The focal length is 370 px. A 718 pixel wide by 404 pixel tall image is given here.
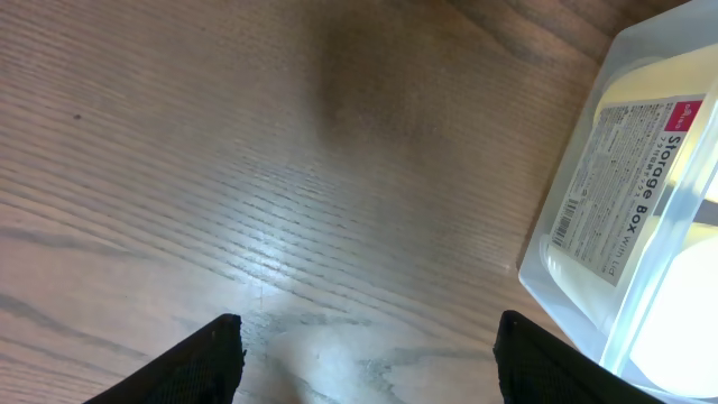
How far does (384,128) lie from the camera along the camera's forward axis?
0.697ft

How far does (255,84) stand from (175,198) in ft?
0.264

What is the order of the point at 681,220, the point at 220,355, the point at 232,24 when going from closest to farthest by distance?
the point at 220,355, the point at 681,220, the point at 232,24

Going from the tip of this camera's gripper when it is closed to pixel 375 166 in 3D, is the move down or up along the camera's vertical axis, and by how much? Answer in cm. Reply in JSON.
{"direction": "up", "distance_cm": 5.7}

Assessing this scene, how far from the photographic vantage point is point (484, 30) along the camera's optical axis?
0.668 feet

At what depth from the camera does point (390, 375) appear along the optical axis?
25.1 cm

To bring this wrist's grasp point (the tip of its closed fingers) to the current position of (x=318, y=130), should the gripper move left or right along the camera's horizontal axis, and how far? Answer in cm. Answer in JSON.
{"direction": "left", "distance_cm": 2.5}

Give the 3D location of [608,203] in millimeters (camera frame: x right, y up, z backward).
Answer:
(112, 1, -165)

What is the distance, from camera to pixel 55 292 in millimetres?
220

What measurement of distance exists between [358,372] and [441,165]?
149 mm

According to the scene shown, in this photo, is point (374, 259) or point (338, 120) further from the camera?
point (374, 259)

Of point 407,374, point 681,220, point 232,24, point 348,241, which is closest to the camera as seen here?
point 681,220

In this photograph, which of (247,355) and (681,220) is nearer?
(681,220)

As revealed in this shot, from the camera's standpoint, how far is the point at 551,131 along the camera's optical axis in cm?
22.0

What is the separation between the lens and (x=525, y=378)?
8.0 cm

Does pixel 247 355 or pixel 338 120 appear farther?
pixel 247 355

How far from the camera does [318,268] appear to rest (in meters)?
0.229

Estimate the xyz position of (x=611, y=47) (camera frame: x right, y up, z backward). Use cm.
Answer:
(14.5, 9.2, -21.0)

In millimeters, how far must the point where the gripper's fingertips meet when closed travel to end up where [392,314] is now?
151

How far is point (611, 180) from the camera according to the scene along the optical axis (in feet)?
0.547

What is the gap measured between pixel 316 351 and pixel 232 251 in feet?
0.284

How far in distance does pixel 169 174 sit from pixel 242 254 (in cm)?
6.2

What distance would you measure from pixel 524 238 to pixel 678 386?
4.07 inches

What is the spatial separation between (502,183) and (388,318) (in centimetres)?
11.2

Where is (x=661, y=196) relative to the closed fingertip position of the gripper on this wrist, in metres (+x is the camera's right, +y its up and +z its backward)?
(0.114, 0.037, -0.041)

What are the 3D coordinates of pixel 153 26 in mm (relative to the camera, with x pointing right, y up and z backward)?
(-111, 95, -191)

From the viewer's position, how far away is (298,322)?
237 mm
